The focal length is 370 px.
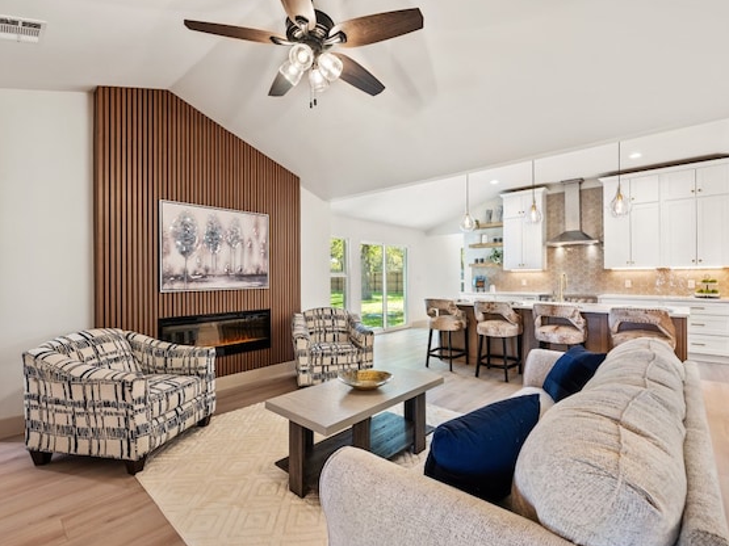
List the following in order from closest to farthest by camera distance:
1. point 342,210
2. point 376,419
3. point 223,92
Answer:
1. point 376,419
2. point 223,92
3. point 342,210

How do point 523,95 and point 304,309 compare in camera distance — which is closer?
point 523,95

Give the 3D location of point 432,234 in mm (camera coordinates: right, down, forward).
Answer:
(1726, -970, 9168)

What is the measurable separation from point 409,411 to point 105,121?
3628 mm

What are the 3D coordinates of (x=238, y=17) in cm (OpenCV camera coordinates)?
(-90, -184, 267)

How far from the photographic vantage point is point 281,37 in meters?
2.15

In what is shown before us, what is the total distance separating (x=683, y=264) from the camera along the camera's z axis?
528 centimetres

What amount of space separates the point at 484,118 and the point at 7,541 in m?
4.12

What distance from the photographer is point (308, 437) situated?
2404 mm

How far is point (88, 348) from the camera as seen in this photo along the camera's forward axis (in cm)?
284

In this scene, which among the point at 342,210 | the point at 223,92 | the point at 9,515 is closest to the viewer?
the point at 9,515

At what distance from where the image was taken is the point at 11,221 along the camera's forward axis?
299 cm

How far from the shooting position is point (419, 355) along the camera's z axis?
5692 millimetres

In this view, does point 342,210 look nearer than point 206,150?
No

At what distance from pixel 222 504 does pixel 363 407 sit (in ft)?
3.04

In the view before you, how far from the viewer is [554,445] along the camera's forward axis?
0.82m

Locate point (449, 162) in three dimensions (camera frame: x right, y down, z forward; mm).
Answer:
(939, -1212, 3988)

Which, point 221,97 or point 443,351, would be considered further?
point 443,351

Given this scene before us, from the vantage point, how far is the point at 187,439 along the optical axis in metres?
2.85

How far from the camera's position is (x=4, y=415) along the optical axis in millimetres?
2986

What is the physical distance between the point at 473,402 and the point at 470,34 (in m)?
3.10

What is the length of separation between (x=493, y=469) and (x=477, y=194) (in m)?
6.92

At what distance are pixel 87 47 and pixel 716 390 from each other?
21.5 feet
